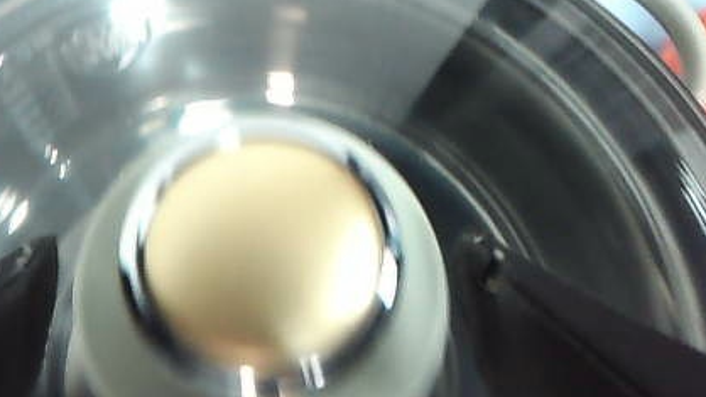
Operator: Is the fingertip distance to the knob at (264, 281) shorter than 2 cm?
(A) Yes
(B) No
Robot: (A) Yes
